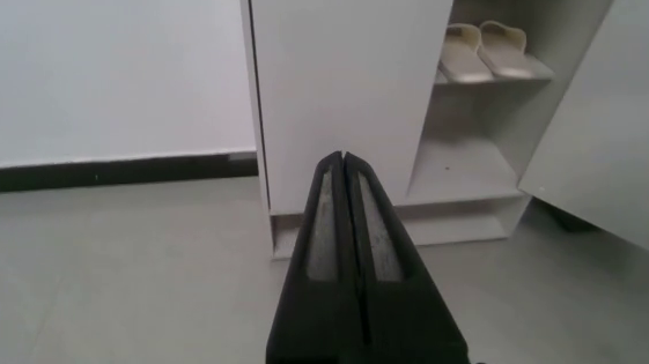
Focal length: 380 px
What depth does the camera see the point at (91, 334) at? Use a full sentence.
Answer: The camera sees the point at (91, 334) at a depth of 63.8 cm.
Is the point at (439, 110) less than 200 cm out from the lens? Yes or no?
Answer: yes
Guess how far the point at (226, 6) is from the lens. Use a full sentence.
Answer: The z-distance from the camera to the point at (226, 6) is 67.5 cm.
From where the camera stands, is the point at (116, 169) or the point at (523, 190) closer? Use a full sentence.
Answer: Comparing how far the point at (116, 169) and the point at (523, 190) are from the camera, the nearer is the point at (523, 190).
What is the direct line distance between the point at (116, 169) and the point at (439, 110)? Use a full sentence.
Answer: Between the point at (116, 169) and the point at (439, 110), the distance is 75.9 cm.
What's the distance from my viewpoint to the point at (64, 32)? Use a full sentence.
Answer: From where the picture was taken, the point at (64, 32) is about 66.3 cm away.
